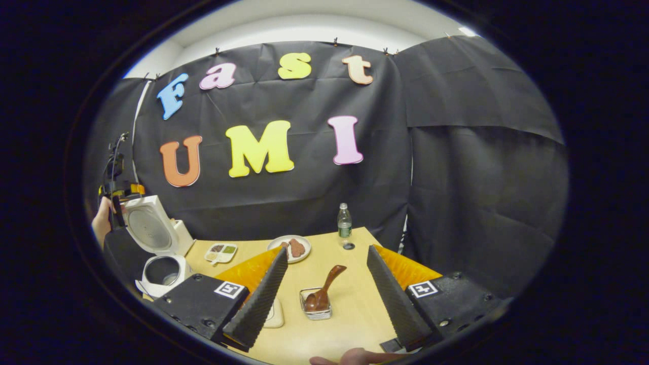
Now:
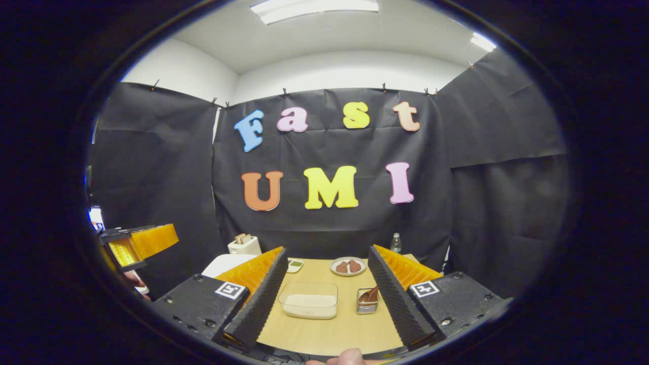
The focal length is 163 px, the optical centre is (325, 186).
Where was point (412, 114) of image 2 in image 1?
[365, 68]
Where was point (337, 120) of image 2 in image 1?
[271, 71]
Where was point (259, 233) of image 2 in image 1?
[185, 215]
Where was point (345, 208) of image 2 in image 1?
[278, 172]
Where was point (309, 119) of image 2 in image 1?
[237, 73]
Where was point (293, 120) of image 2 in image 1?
[219, 77]
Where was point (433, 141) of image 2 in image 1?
[388, 97]
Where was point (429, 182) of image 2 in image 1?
[381, 140]
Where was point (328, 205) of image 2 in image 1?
[257, 170]
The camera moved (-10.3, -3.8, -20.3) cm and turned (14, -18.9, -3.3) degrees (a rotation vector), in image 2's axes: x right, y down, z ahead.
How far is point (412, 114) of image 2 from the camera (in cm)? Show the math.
Match in image 1: (365, 68)
Lens distortion: too large to triangulate
Depth: about 112.5 cm
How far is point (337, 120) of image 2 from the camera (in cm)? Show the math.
Match in image 1: (271, 71)
Lens distortion: too large to triangulate
Depth: about 114.8 cm
